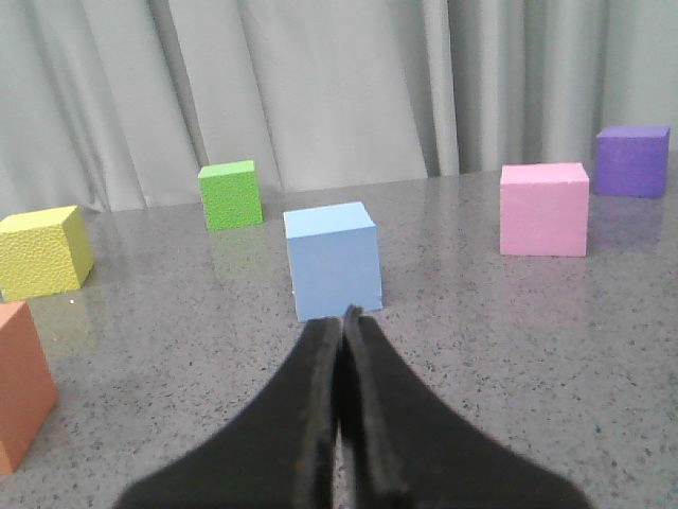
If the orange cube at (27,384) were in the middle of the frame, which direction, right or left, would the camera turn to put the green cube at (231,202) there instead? right
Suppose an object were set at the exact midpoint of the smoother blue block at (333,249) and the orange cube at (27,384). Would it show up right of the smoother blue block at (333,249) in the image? no
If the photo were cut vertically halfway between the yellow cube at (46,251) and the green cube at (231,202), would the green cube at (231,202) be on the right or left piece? right
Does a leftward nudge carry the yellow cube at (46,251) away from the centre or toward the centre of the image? away from the centre
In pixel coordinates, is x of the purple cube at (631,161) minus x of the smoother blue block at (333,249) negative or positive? positive
